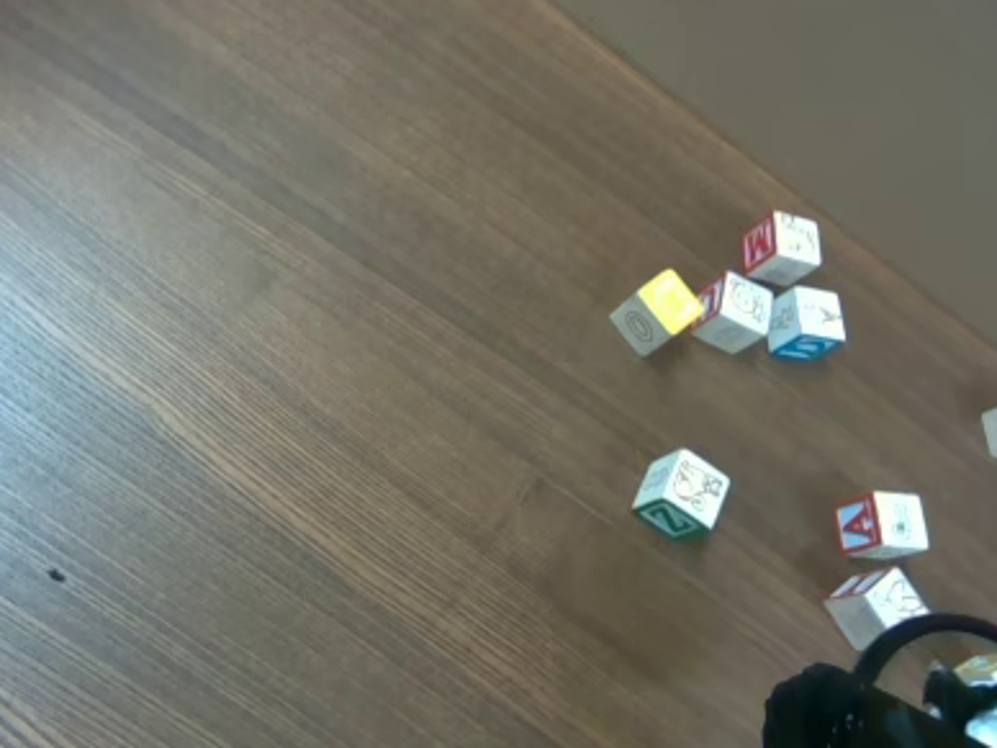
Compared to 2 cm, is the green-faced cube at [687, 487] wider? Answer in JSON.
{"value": true}
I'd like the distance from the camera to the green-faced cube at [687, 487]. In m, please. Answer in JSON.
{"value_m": 0.404}
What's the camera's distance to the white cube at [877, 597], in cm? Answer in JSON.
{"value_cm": 41.4}
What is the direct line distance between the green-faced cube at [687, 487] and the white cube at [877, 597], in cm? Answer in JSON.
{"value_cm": 11.5}
